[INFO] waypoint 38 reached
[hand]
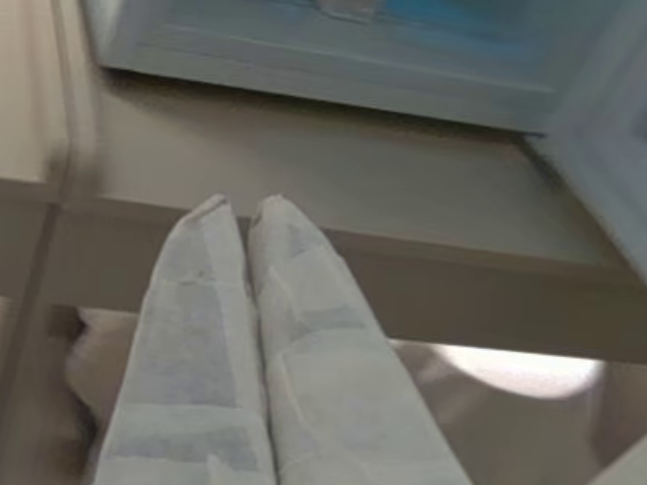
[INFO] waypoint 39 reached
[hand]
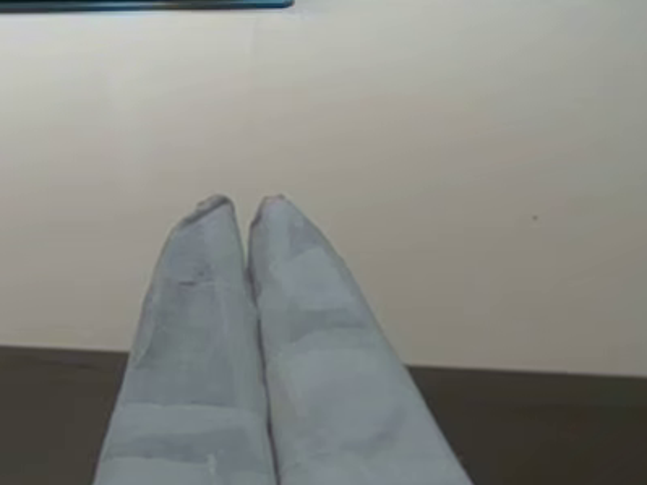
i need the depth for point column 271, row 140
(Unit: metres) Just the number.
0.482

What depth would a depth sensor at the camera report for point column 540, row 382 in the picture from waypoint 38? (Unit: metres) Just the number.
1.073

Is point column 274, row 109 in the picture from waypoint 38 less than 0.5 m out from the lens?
No.

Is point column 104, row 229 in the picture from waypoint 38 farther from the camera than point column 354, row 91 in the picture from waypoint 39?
Yes.

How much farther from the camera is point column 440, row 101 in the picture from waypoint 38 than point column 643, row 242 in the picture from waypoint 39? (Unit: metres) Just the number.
0.382

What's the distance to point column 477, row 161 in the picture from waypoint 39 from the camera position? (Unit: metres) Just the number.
0.482

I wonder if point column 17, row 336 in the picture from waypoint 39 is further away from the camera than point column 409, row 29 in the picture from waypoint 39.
No.

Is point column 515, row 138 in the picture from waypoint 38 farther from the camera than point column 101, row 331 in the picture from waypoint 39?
Yes.

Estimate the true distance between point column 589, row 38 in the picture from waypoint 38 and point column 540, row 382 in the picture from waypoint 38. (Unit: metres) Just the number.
0.386

